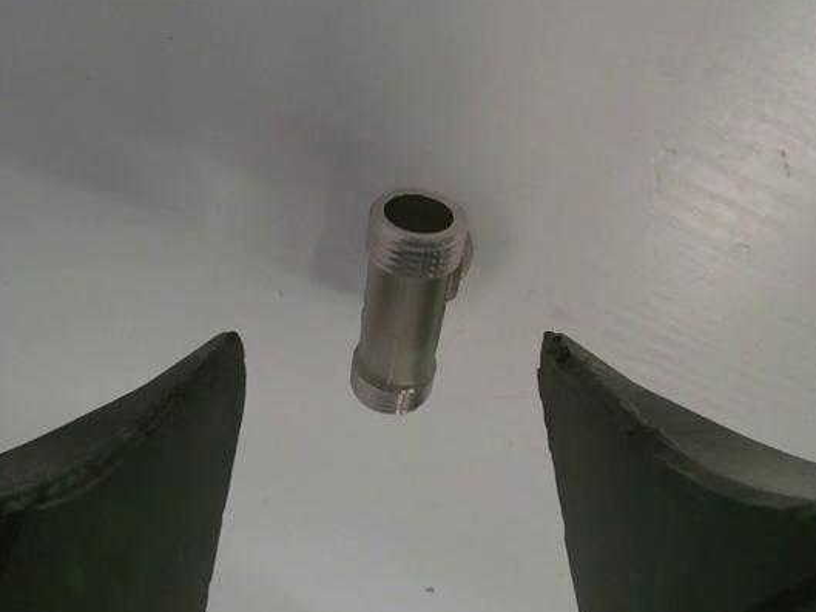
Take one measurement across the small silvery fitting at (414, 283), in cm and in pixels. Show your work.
Actual span ≈ 5.3 cm
Opposite edges: (401, 413), (425, 190)
Span in pixels = √((425 − 401)² + (413 − 190)²) = 224 px
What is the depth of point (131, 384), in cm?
22.1
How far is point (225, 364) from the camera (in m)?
0.131
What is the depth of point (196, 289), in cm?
18.8
